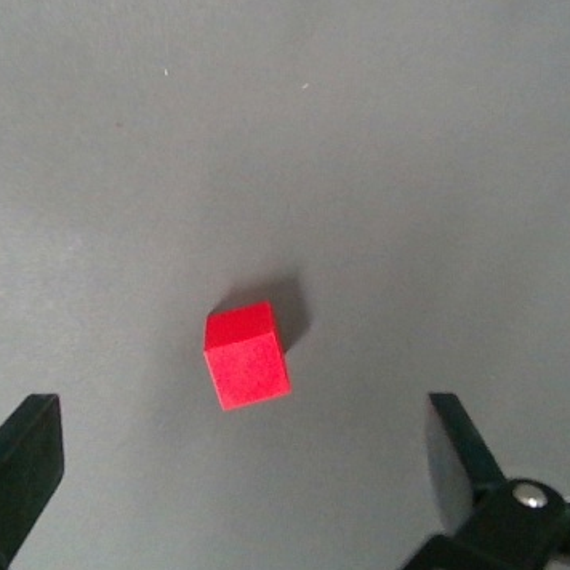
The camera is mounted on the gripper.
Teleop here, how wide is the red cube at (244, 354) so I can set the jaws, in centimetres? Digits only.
3
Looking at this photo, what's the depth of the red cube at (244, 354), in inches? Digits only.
11
